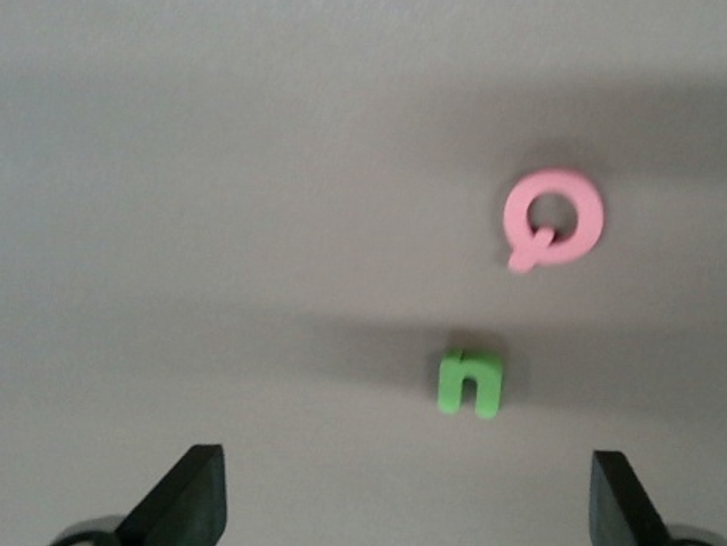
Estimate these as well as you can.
distance from fingertips to the small green letter = 2.8 inches
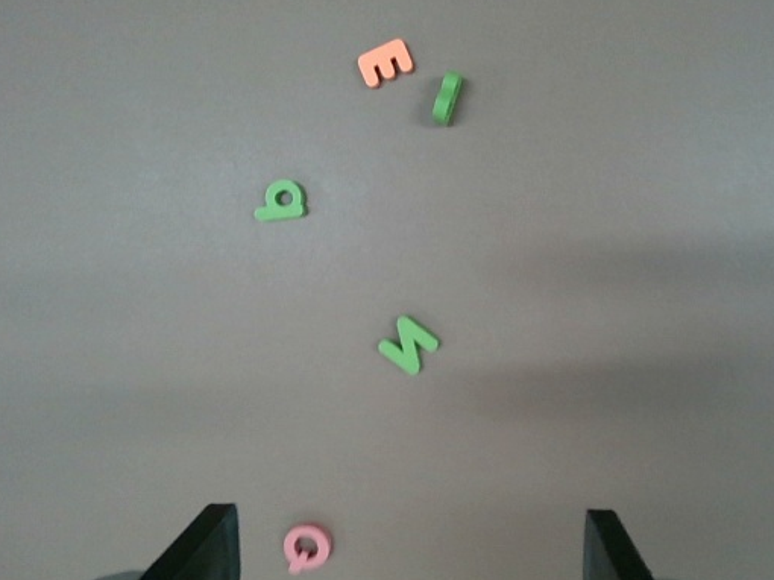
distance from fingertips to the green zigzag letter located at x=412, y=334 = 9.2 inches
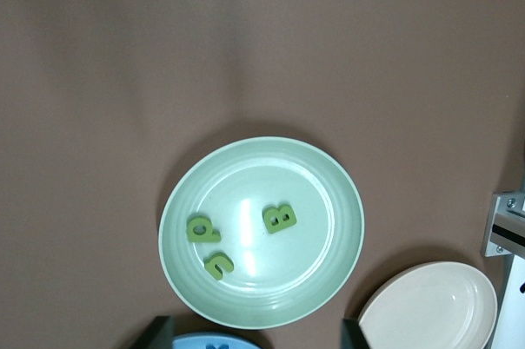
distance from fingertips to the small green letter located at x=278, y=219 = 6.8 inches
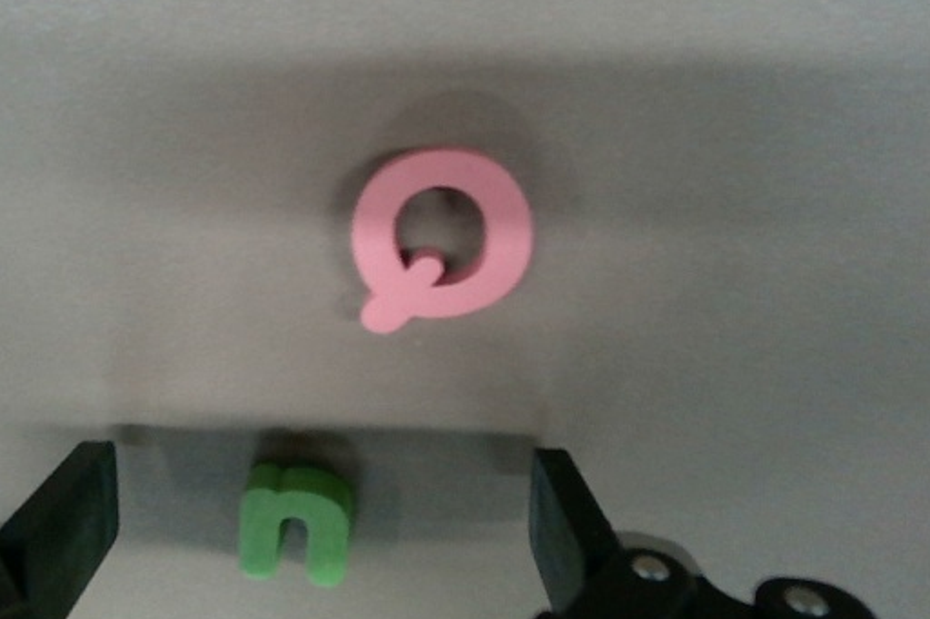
distance from fingertips to the small green letter = 0.8 inches
